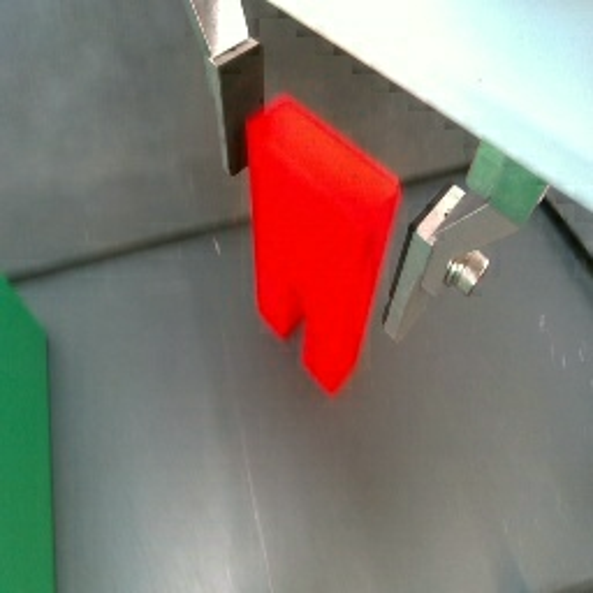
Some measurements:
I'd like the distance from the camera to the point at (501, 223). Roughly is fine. 10 centimeters
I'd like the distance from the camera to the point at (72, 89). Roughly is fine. 22 centimeters
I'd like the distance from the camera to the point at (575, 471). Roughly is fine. 19 centimeters
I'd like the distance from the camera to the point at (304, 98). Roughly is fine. 25 centimeters
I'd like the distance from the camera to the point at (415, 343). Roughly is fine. 22 centimeters
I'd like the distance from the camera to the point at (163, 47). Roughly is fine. 23 centimeters
